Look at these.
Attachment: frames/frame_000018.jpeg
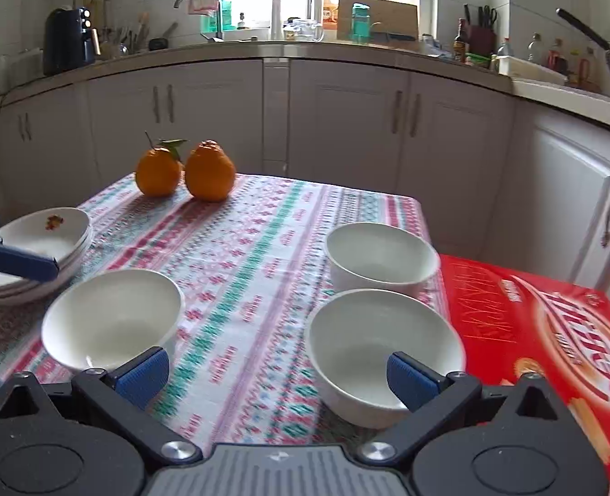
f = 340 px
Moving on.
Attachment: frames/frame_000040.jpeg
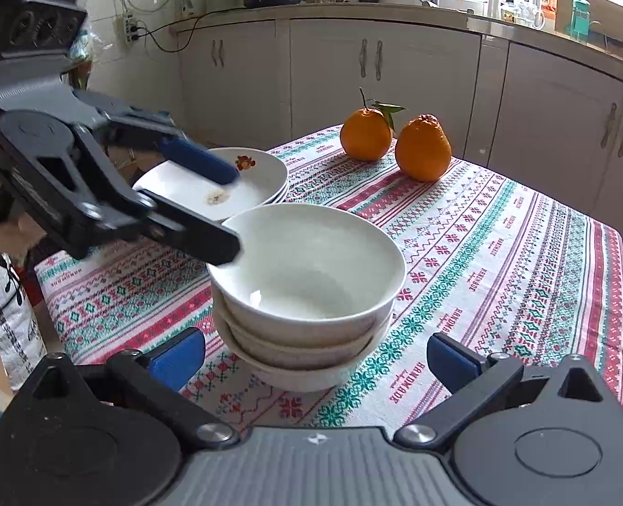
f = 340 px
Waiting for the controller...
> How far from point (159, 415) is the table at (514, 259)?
372 mm
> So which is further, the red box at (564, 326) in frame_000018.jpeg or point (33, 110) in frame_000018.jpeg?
point (33, 110) in frame_000018.jpeg
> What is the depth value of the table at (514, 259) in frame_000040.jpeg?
333 mm
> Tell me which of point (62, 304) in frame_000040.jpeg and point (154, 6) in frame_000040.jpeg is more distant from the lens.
point (154, 6) in frame_000040.jpeg
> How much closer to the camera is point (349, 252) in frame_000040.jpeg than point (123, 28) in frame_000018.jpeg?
1059 mm
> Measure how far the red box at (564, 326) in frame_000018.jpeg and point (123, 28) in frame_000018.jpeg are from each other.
1992 mm
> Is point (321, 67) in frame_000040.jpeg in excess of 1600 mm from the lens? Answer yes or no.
no
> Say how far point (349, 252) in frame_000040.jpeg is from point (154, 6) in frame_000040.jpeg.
1948 mm
